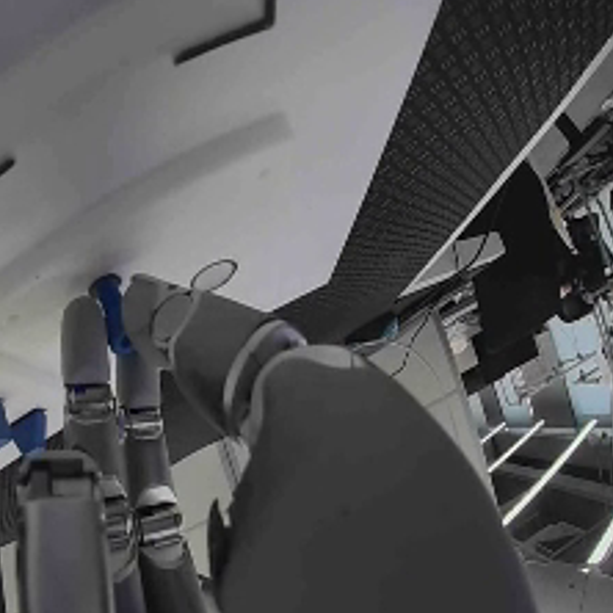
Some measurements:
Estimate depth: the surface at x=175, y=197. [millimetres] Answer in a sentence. It's about 111 millimetres away.
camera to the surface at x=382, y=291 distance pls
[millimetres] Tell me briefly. Roughly 450 millimetres from the viewpoint.
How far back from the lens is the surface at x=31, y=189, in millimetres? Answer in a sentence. I'd estimate 77 millimetres.
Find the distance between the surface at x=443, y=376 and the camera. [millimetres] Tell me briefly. Somewhere near 1406 millimetres.
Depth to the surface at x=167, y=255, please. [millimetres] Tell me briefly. Approximately 133 millimetres.
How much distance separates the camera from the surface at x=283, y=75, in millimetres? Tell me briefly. Somewhere near 103 millimetres.
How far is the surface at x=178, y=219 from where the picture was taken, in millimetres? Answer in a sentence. Its depth is about 121 millimetres.
